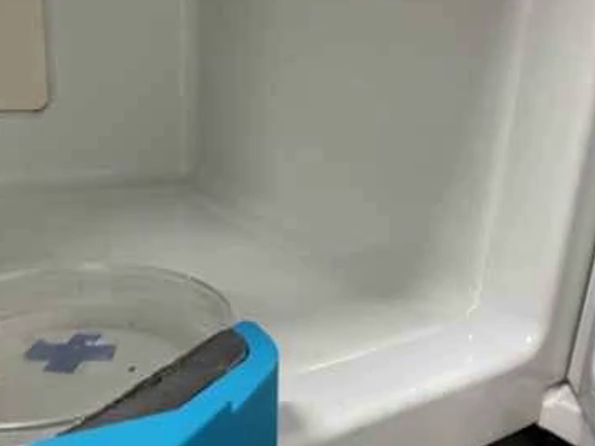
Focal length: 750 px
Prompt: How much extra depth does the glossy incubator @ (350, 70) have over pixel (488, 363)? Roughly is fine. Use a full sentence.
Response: The distance from the camera to the glossy incubator @ (350, 70) exceeds that to pixel (488, 363) by 7 centimetres.

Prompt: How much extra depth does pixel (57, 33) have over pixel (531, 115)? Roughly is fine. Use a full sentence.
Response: The distance from the camera to pixel (57, 33) exceeds that to pixel (531, 115) by 14 centimetres.

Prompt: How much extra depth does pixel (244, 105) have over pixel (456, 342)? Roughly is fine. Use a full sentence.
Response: The distance from the camera to pixel (244, 105) exceeds that to pixel (456, 342) by 13 centimetres.

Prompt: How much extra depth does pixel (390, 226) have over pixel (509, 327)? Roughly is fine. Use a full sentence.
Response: The distance from the camera to pixel (390, 226) exceeds that to pixel (509, 327) by 5 centimetres.

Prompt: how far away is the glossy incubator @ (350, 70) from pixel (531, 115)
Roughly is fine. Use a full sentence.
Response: The segment joining pixel (531, 115) and the glossy incubator @ (350, 70) has a length of 10 centimetres.

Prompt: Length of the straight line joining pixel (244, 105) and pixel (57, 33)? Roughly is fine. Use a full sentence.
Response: The distance of pixel (244, 105) from pixel (57, 33) is about 10 centimetres.

